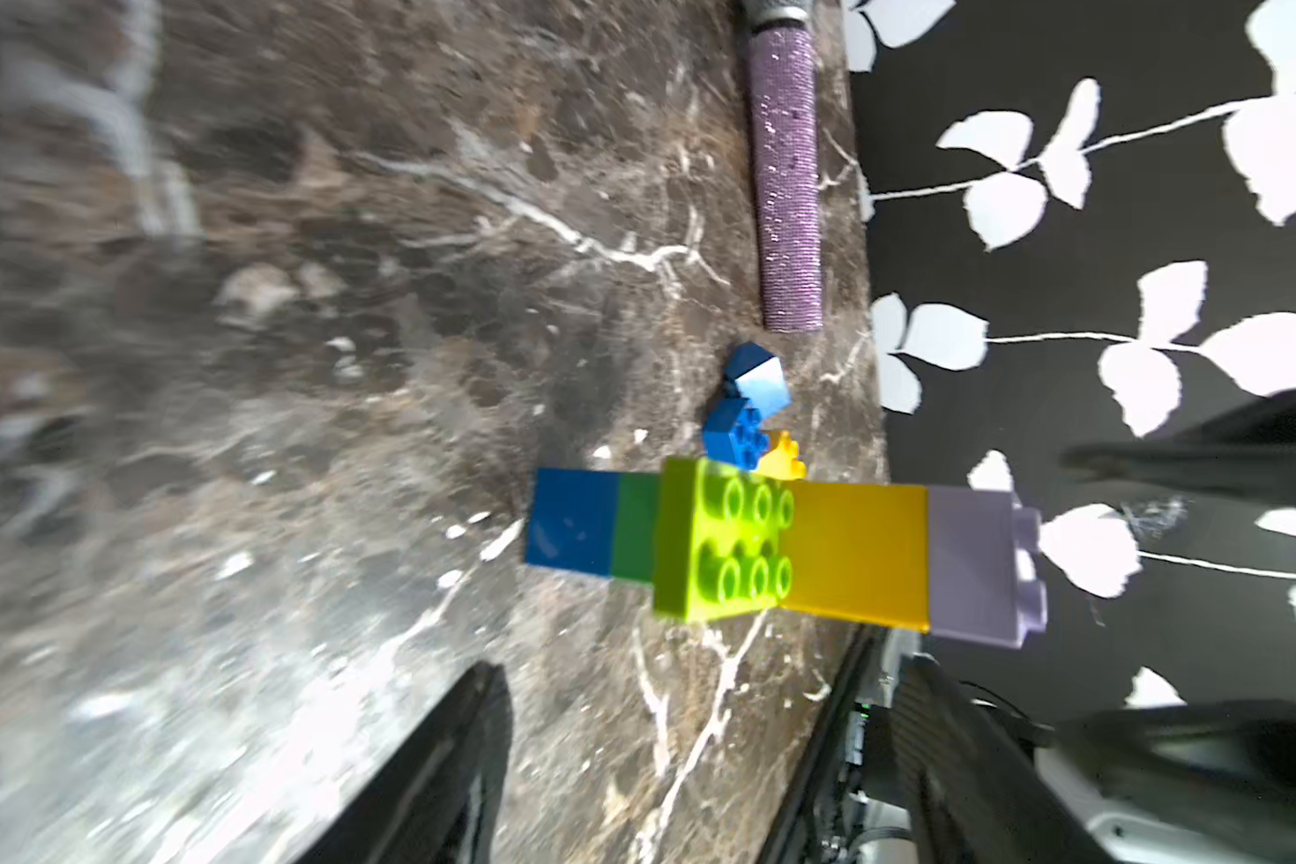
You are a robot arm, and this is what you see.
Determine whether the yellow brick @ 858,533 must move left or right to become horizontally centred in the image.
left
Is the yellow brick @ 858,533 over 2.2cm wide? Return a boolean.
true
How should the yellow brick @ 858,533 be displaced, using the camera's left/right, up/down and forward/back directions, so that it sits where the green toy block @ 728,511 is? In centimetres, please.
left: 3.4, up: 1.0, back: 1.8
